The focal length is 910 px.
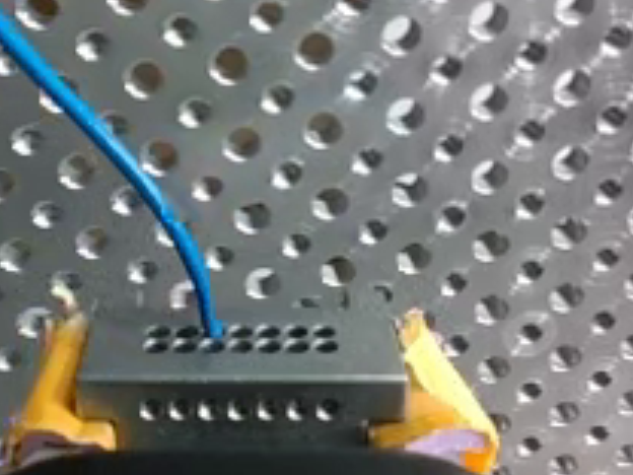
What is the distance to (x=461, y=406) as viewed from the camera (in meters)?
0.127

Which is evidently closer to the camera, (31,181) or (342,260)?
(31,181)

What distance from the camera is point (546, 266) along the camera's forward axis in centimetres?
25.2

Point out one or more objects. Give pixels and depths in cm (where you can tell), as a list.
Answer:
- blue cable [34, 74]
- grey connector [241, 385]: 12.2 cm
- perforated table [567, 62]: 22.6 cm

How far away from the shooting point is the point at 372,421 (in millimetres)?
125

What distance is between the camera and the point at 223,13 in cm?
20.7

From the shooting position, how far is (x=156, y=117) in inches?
8.47

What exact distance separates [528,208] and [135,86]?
0.106 m

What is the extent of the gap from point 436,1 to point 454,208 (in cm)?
5.5

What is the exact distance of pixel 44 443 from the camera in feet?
0.389

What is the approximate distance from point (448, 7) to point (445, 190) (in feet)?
0.153

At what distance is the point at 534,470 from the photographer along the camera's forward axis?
28.7 cm

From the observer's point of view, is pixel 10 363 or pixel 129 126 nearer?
pixel 129 126

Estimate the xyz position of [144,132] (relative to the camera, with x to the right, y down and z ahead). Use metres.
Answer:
(-0.041, -0.025, 0.216)

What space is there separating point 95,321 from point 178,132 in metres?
0.093

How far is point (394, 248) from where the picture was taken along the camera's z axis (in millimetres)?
242

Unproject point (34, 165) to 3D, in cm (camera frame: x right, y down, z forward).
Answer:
(-6.8, -1.7, 21.6)

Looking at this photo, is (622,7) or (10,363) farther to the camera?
(10,363)
